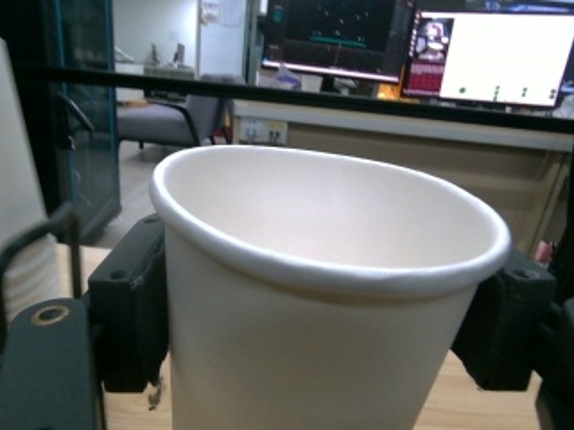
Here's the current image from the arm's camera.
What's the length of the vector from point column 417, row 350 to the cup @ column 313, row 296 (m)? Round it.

~0.02 metres

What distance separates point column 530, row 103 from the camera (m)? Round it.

The camera is 1.71 metres from point column 530, row 103.

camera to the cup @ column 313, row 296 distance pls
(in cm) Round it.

Estimated at 5 centimetres.

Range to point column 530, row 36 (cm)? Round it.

Around 163 centimetres.

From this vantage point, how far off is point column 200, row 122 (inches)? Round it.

128 inches or so.

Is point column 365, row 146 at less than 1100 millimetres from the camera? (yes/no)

No

